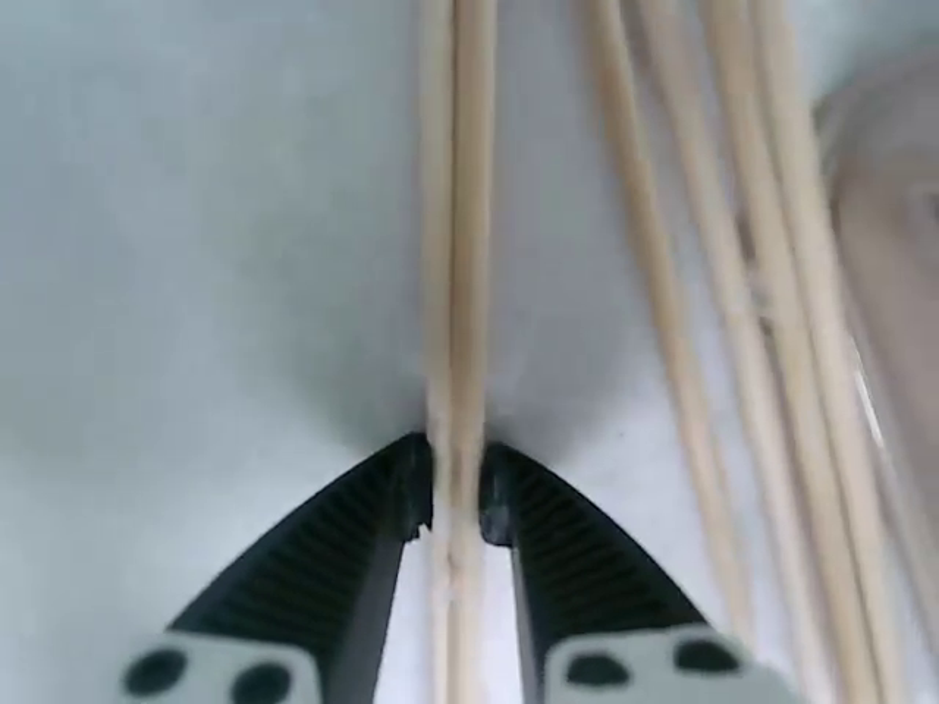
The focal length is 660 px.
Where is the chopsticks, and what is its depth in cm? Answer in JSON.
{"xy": [471, 219], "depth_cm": 11.8}
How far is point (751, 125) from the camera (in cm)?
11.6
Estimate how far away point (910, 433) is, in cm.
13.4
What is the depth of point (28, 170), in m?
0.114
